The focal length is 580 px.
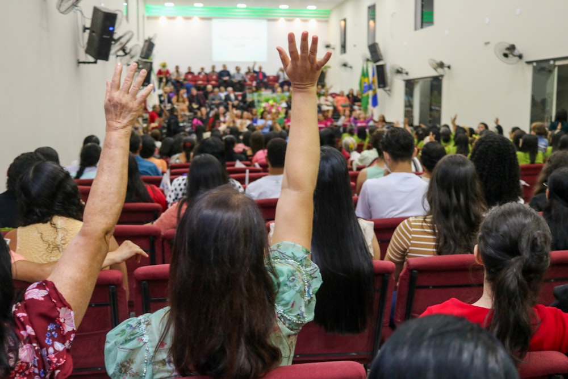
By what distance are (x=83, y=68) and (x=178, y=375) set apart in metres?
9.35

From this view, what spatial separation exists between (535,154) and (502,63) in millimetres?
5828

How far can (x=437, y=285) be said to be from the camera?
2.29m

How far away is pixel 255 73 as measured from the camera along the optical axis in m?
23.6

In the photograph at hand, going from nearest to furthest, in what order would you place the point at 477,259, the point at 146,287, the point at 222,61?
1. the point at 477,259
2. the point at 146,287
3. the point at 222,61

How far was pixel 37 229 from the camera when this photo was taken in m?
2.45

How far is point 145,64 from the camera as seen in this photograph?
14305mm

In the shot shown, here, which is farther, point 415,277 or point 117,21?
point 117,21

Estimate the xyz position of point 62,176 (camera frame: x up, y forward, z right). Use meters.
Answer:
(0.05, 2.46, -0.94)

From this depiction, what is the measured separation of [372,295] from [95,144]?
138 inches

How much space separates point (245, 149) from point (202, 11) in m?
16.7

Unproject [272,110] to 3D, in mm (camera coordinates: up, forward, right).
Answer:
(2355, 17344, -347)

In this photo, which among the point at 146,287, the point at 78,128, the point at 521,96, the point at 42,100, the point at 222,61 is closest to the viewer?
the point at 146,287

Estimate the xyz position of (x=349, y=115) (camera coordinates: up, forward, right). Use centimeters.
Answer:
(212, 1666, 186)

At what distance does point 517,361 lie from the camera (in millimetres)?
1346

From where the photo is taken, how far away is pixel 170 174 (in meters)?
5.56

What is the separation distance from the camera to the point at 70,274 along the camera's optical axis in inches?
47.3

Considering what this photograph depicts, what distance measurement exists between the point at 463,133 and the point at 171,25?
63.2 feet

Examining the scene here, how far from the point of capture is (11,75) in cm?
591

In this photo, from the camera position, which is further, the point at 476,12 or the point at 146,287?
the point at 476,12

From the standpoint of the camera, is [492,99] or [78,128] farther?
[492,99]

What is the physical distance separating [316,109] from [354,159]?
18.4 ft

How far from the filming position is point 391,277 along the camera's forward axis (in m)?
2.27
